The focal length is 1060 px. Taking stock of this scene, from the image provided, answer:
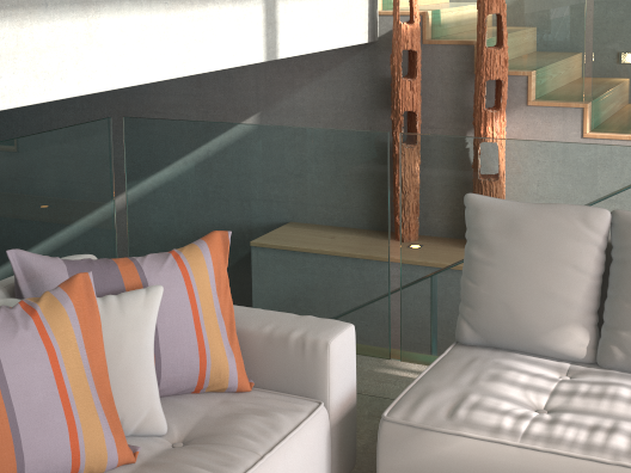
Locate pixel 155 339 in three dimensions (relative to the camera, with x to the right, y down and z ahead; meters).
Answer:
(-0.46, 0.29, 3.08)

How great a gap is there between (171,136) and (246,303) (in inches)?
32.8

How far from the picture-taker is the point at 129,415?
291cm

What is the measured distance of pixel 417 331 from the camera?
4490 millimetres

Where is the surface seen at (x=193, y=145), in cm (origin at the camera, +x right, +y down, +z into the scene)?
(-55, -41, 476)

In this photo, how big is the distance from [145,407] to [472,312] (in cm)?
118

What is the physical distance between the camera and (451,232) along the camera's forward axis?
14.2ft

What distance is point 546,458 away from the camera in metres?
2.87

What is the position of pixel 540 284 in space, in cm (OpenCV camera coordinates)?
(72, 15, 344)

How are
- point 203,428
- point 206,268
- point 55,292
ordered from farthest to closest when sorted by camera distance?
point 206,268 → point 203,428 → point 55,292

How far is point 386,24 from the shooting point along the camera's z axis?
637cm

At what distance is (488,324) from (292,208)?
134 cm

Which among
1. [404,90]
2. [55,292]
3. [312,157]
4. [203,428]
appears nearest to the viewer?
[55,292]

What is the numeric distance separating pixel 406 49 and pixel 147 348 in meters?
3.65

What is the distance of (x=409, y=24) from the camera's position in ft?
20.1

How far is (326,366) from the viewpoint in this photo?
3.17 meters

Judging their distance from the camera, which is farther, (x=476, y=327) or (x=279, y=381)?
(x=476, y=327)

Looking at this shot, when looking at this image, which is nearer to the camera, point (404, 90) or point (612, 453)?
point (612, 453)

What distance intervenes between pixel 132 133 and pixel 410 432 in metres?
2.40

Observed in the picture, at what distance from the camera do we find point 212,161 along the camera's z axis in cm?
474

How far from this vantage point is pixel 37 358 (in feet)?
8.53

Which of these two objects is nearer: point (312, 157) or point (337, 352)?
point (337, 352)

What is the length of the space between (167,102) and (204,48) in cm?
263
